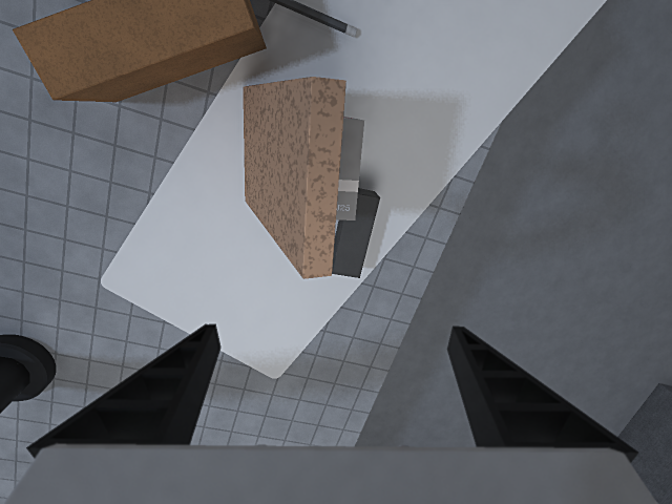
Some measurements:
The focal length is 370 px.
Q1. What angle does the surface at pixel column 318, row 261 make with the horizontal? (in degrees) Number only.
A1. 18

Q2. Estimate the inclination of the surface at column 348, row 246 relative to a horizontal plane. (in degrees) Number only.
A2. 0

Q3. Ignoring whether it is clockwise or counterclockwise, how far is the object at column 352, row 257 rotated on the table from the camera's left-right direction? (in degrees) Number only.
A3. 78

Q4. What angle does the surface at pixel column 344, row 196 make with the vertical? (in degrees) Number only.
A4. 90

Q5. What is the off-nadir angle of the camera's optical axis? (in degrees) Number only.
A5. 22

